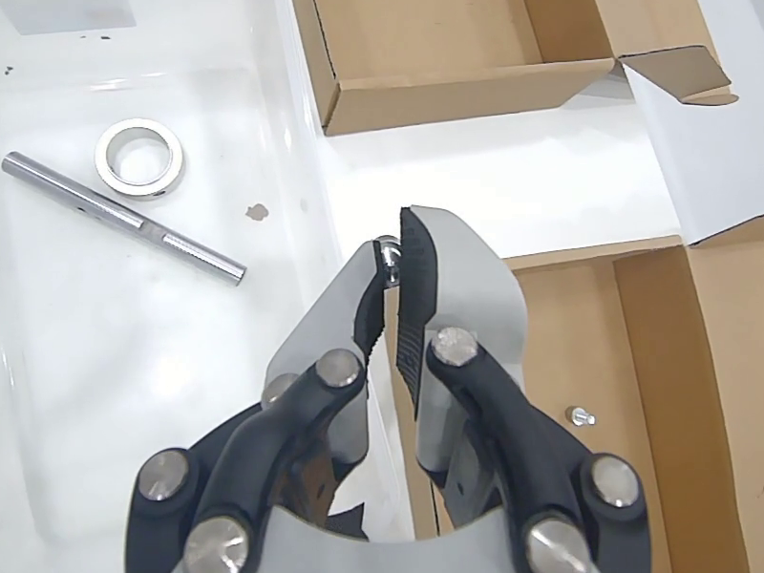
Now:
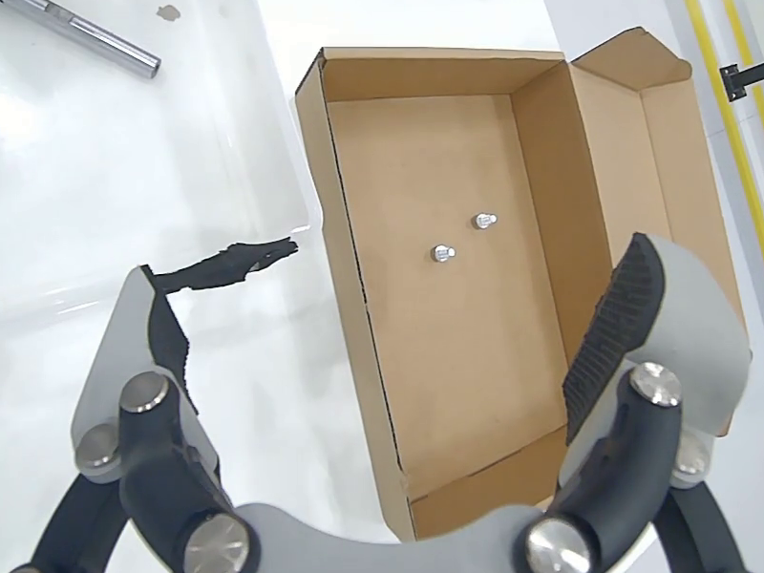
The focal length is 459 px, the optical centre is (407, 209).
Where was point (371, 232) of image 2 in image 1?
hidden
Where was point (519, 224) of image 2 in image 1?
[621, 415]
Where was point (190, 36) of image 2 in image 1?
[277, 235]
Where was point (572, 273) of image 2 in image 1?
[684, 484]
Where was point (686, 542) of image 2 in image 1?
on the gripper
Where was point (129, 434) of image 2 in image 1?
on the gripper
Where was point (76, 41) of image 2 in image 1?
[168, 254]
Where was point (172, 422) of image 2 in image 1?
on the gripper
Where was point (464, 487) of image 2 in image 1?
out of view
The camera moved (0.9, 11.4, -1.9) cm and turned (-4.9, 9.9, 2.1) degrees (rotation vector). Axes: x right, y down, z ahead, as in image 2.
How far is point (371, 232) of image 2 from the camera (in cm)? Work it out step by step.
Same point in image 1: hidden, so can't triangulate
Depth by eye ≈ 34.7 cm
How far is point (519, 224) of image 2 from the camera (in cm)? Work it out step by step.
Same point in image 1: (621, 415)
Lens distortion: small
With the camera's turn undone = (621, 415) rotated by (4.9, -9.9, -2.1) degrees = (532, 353)
Disparity in y = 353 − 224 = 129 px
Pixels from centre = 353 − 209 = 144 px
Depth = (focal length × move down − pixels from centre × move ahead) ÷ disparity = (459 × 11.4 − 144 × (-1.9)) ÷ 129 = (5232.6 − (-273.6)) ÷ 129 = 5506.2 ÷ 129 = 42.7 cm
